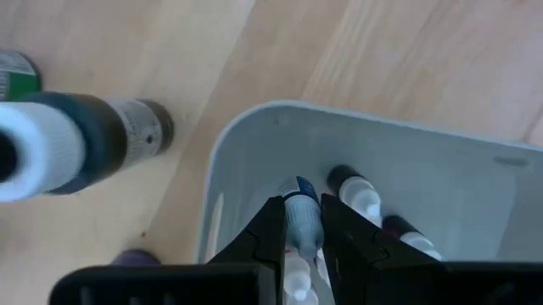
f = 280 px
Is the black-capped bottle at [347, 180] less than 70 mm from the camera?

no

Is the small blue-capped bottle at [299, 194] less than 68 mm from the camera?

no

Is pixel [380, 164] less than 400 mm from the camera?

yes

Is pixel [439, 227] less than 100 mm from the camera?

no

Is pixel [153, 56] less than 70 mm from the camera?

no

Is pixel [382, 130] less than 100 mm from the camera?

no

